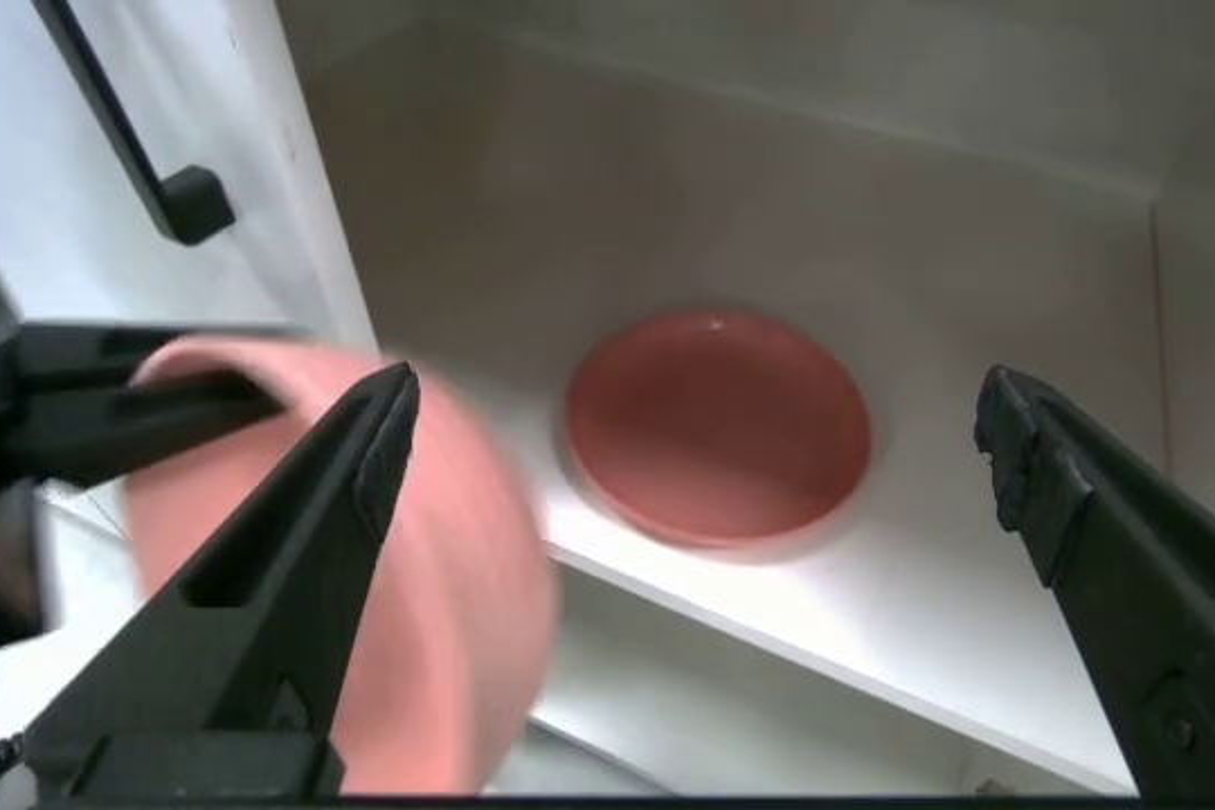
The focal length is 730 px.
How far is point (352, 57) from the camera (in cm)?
62.8
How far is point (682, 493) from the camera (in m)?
0.354
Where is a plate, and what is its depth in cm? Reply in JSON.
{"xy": [718, 428], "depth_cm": 37.7}
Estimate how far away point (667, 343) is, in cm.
41.4
